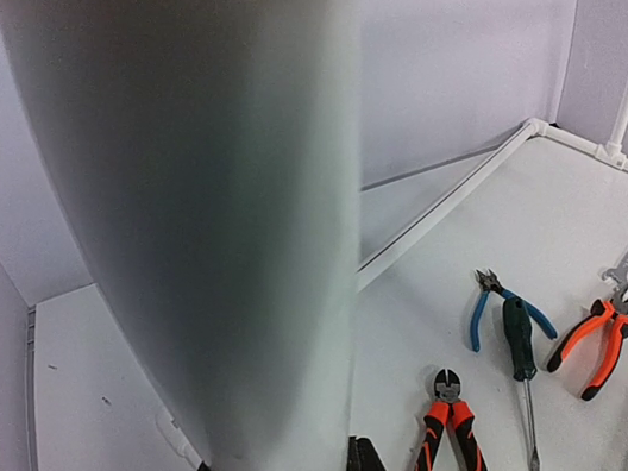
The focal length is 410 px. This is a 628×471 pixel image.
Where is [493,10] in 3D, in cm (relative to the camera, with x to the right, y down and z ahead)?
(31.6, -39.4, 59.1)

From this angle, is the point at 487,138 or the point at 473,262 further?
the point at 487,138

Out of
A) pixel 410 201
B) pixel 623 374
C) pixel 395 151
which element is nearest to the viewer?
pixel 623 374

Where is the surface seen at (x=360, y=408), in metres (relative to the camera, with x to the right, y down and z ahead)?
(0.045, 0.160, 0.353)

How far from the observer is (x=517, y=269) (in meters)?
0.48

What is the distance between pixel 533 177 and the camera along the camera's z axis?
64.8 centimetres

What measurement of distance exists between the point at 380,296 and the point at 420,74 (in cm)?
36.9

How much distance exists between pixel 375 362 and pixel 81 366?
0.32 meters

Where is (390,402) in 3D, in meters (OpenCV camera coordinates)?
(0.073, 0.156, 0.356)

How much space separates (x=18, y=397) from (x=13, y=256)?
0.632ft

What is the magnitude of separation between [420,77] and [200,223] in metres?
0.65

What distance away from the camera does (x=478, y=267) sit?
0.49 meters

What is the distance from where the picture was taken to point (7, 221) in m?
0.41

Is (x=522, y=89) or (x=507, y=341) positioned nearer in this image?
(x=507, y=341)

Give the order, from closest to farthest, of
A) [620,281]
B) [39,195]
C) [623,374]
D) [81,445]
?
[81,445]
[623,374]
[39,195]
[620,281]

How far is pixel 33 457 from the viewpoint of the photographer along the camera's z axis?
0.980 feet

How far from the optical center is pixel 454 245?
0.52 meters

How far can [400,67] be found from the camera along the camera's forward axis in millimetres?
574

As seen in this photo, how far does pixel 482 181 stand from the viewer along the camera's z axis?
2.087ft

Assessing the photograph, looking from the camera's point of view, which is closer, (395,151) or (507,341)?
(507,341)

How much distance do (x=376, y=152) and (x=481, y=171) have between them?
180mm

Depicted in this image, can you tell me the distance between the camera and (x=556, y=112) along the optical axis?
0.86 metres

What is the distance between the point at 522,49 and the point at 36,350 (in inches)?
37.57
